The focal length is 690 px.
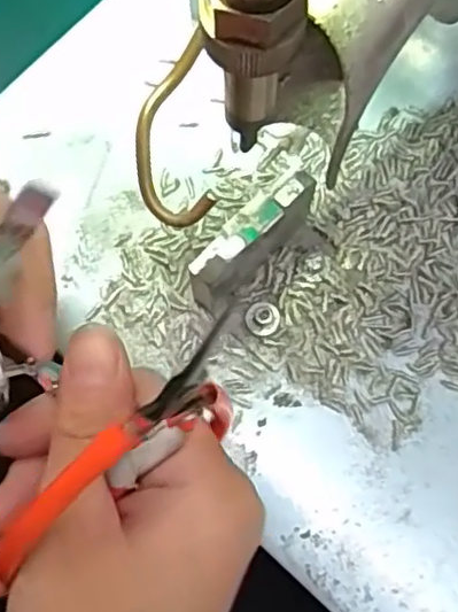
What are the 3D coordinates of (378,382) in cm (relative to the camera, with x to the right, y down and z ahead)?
(5.3, 2.8, 24.6)

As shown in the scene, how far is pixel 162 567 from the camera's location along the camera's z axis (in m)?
0.163

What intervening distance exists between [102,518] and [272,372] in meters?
0.097

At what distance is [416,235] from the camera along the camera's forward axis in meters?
0.257

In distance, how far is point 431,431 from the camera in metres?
0.242

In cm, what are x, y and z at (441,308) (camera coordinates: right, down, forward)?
(7.8, 0.1, 25.2)

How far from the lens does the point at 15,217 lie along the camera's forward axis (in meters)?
0.156

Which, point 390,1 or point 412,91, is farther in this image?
point 412,91

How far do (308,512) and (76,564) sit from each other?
3.79 inches

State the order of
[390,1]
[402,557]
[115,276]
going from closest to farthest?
[390,1], [402,557], [115,276]

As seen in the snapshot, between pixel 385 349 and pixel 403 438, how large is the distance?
0.104 feet

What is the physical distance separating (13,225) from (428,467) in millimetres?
162

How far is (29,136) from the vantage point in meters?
0.270

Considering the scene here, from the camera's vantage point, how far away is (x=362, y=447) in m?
0.240

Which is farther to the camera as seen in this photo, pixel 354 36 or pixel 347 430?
pixel 347 430

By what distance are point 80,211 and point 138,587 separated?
148mm

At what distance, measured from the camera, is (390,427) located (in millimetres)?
242

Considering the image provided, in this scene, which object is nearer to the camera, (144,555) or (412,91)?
(144,555)

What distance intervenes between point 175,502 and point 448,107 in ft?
0.631

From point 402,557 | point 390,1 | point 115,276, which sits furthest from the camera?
point 115,276

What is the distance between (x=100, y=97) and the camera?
27.3 centimetres

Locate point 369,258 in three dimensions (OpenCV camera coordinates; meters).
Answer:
(0.052, -0.017, 0.255)

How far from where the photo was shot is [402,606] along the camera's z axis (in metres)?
0.227
